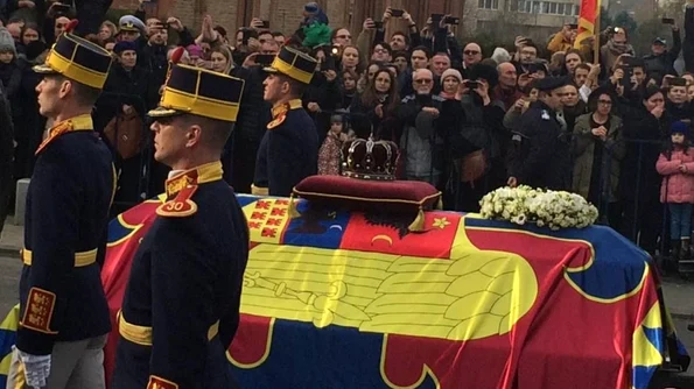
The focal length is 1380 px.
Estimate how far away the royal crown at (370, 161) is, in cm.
766.0
